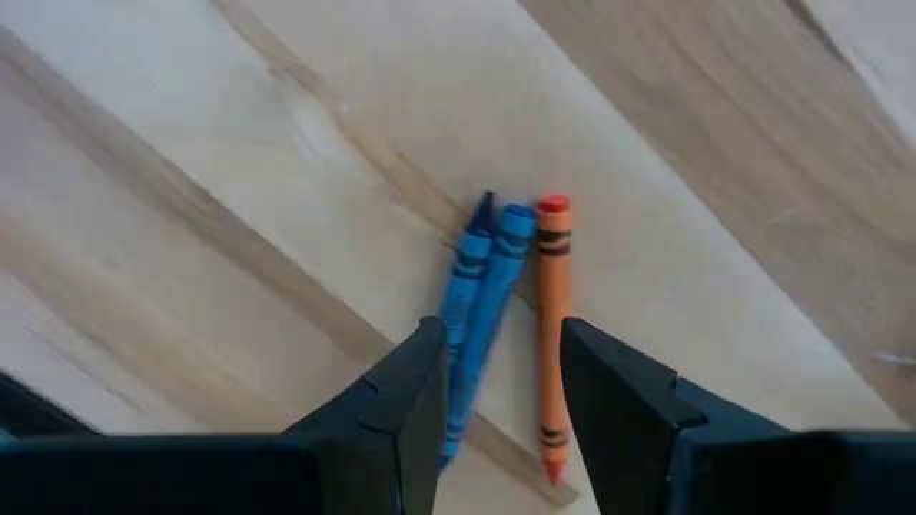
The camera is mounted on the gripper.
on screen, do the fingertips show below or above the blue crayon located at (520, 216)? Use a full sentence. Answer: In the photo, the fingertips are below the blue crayon located at (520, 216).
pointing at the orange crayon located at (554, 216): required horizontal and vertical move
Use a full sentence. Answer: Move the gripper 0.011 metres to the right and 0.024 metres up.
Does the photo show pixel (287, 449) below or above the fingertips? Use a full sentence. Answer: In the photo, pixel (287, 449) is below the fingertips.
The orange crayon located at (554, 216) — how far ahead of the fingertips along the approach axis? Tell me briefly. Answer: 0.018 metres more.
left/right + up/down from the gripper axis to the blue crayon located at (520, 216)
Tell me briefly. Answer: About 0.003 metres to the right and 0.024 metres up.
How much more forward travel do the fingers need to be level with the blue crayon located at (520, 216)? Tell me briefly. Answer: 0.017 metres ahead.
